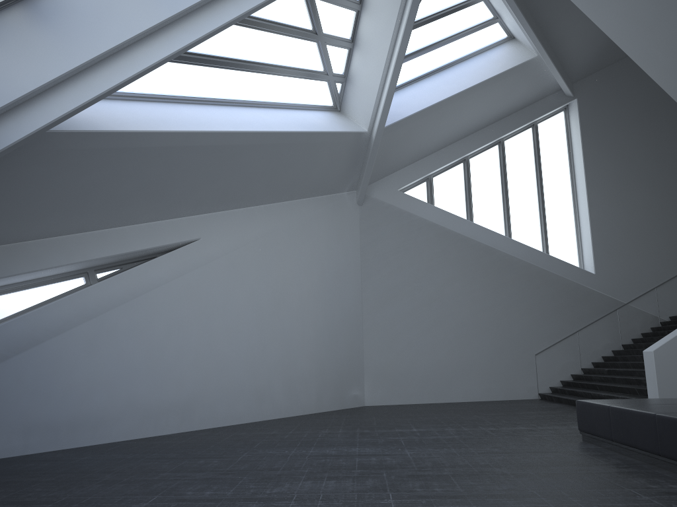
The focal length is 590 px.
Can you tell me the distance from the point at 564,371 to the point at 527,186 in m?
5.93

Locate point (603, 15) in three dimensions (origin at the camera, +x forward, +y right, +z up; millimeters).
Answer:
(11293, 5113, 4591)

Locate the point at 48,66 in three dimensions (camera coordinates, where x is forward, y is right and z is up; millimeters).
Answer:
(7399, -3658, 2365)

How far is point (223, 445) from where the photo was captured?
28.7 feet

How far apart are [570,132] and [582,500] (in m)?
16.9

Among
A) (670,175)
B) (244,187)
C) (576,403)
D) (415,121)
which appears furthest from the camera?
(670,175)

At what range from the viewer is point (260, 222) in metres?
13.1

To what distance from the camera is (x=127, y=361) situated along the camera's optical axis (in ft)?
32.0

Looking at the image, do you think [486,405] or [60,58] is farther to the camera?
[486,405]

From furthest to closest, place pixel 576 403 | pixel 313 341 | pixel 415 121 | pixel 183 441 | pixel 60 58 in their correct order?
pixel 415 121, pixel 313 341, pixel 183 441, pixel 576 403, pixel 60 58

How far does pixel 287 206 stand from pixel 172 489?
906 cm

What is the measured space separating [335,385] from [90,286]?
23.3ft

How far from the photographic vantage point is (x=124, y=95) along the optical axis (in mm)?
9917

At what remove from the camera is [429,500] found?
16.6 ft

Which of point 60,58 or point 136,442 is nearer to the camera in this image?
point 60,58

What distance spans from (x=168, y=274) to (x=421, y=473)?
20.7 feet

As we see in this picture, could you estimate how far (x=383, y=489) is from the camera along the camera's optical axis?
5.51 m

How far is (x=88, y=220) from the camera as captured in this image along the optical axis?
31.6 feet

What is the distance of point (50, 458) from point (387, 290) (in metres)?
10.3

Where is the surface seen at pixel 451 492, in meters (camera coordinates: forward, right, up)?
(5.34, 1.03, -2.17)

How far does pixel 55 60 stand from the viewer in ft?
24.4

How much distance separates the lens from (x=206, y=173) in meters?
11.2

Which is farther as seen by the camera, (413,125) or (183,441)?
(413,125)
